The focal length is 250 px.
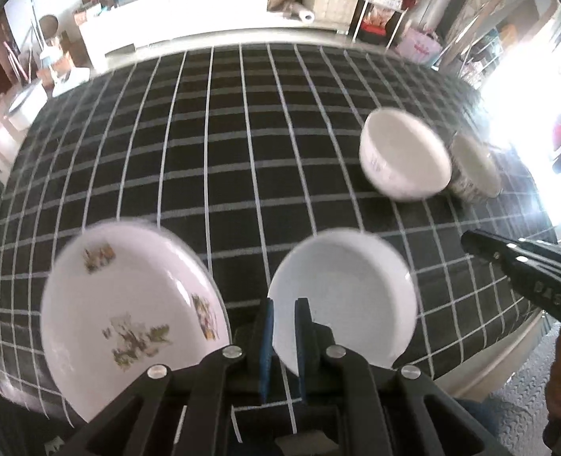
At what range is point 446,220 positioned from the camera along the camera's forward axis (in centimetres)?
26.0

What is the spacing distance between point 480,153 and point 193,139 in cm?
39.4

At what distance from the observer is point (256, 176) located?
250 millimetres

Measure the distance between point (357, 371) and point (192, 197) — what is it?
0.218 m

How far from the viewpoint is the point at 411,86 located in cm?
37.2

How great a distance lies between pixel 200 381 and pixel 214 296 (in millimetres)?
99

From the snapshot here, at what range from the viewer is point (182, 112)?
27.8cm

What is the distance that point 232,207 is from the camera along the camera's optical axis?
0.234m

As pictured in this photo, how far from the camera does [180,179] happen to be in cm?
24.0

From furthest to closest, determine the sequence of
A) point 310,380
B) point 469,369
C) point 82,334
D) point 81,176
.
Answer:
point 81,176
point 469,369
point 82,334
point 310,380

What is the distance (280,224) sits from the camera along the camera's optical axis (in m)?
0.233

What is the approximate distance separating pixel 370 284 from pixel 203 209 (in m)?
0.166

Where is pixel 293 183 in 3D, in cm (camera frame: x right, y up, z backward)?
(1.3, 4.6, -25.2)

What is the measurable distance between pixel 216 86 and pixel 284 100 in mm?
102

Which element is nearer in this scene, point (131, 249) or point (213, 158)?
point (131, 249)

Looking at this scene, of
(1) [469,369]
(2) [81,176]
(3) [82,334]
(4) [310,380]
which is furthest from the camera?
(2) [81,176]

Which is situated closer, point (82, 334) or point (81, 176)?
point (82, 334)

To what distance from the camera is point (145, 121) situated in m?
0.268

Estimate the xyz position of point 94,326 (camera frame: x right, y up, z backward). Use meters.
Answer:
(-0.163, -0.083, -0.154)

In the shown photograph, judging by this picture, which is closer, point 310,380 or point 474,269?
point 310,380

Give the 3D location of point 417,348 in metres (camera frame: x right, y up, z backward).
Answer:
(0.141, -0.121, -0.198)

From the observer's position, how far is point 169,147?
255 millimetres

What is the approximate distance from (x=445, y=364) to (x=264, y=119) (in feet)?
1.181
